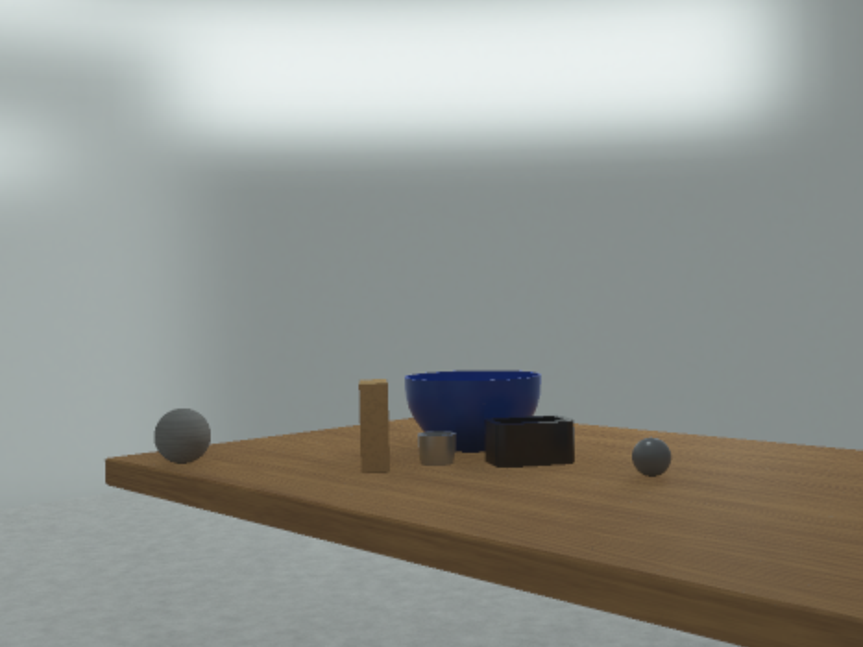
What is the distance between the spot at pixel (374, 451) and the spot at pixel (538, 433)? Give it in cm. 16 cm
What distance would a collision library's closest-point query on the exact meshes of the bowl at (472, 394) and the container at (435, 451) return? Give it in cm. 2 cm
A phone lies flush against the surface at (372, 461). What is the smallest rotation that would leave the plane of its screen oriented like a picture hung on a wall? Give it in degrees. 0 degrees
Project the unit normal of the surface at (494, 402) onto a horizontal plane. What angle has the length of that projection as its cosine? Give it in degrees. 10 degrees
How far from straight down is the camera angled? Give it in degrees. 88 degrees
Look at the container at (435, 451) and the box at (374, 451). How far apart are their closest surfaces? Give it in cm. 3 cm
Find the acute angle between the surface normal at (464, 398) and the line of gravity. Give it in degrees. 83 degrees
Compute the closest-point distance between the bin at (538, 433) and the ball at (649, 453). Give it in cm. 8 cm
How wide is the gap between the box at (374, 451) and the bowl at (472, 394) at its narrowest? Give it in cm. 6 cm
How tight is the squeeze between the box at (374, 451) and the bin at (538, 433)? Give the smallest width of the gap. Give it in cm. 10 cm
